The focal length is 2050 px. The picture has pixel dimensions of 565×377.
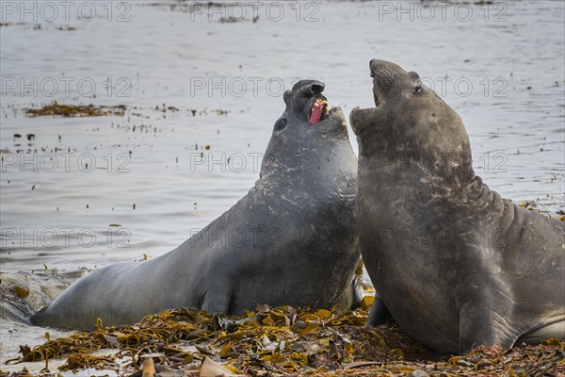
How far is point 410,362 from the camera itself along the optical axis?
11812 mm

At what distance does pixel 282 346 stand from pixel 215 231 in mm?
4296

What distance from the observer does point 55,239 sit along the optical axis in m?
25.2

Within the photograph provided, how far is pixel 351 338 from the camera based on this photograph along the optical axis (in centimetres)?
1288

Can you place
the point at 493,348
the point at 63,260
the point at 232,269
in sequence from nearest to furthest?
the point at 493,348 → the point at 232,269 → the point at 63,260

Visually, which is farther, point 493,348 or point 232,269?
point 232,269

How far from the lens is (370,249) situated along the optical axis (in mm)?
12875

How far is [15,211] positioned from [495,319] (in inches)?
638

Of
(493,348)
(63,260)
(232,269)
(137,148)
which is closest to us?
(493,348)

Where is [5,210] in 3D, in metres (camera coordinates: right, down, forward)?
(-3.73, 0.30, 27.64)

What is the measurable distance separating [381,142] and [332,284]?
2935mm

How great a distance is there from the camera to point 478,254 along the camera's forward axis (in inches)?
486

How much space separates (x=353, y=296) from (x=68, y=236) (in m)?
9.68

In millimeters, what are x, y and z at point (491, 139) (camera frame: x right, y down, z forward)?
(3632, -844, 35781)

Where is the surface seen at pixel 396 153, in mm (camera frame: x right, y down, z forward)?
(715, -221, 12844)

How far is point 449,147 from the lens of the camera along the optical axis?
1291 centimetres

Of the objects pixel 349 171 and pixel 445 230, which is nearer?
pixel 445 230

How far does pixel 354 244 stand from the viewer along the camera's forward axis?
51.4ft

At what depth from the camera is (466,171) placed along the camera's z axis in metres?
13.0

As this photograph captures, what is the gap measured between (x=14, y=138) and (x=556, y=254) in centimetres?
2713

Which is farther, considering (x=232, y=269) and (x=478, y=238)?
(x=232, y=269)

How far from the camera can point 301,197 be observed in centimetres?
1580

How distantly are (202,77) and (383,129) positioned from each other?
46.5 meters
